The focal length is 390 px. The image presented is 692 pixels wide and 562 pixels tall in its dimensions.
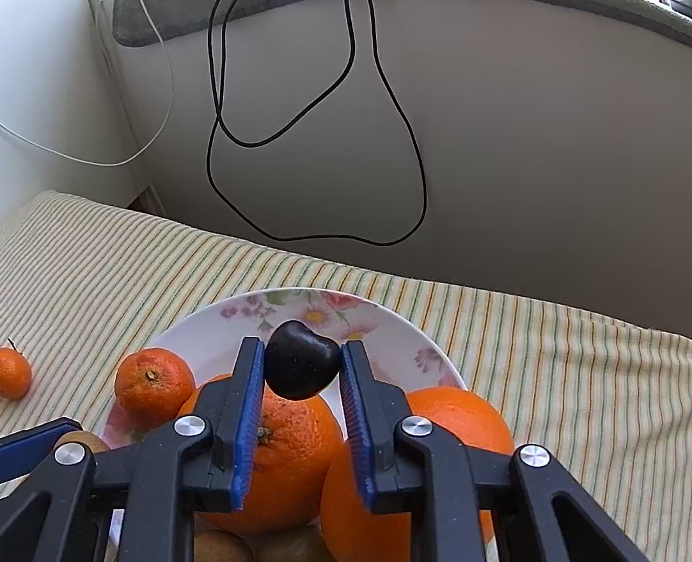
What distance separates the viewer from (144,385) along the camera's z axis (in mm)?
148

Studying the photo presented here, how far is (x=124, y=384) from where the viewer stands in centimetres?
14.8

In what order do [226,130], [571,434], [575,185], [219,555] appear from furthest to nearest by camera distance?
[226,130] > [575,185] > [571,434] > [219,555]

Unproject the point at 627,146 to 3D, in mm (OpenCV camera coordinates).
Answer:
(276, -120, 291)

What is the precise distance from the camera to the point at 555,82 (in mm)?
280

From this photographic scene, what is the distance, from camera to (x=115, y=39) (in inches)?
13.88

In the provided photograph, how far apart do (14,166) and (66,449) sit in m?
0.446

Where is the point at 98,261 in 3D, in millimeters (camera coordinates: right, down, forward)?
(-199, -13, 274)

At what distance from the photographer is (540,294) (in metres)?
0.461

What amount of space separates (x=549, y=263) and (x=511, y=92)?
8.32 inches

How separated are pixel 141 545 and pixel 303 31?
0.385 m

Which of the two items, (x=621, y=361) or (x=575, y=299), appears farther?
(x=575, y=299)

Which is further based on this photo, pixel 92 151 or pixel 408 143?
pixel 92 151

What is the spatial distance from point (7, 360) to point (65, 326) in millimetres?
58

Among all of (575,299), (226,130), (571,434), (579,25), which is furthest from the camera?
(575,299)

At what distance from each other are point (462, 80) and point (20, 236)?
0.462 meters

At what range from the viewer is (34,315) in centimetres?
23.8

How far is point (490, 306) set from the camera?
0.236 meters

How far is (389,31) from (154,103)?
0.314 metres

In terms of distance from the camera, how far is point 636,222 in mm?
342

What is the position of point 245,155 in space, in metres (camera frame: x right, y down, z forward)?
(-0.119, -0.151, 0.447)

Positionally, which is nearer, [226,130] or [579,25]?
[579,25]

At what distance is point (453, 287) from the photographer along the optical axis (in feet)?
0.815
